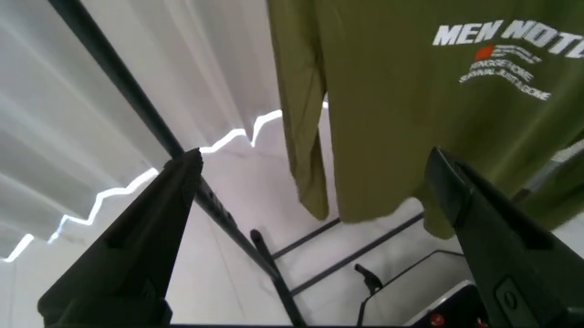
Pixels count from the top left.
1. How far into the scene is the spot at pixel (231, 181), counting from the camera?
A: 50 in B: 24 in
A: 50 in
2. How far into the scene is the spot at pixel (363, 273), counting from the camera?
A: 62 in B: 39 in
B: 39 in
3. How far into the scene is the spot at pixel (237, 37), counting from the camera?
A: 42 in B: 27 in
A: 42 in
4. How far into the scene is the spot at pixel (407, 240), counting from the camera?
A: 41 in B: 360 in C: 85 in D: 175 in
A: 41 in
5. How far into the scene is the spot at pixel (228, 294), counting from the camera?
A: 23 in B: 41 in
B: 41 in
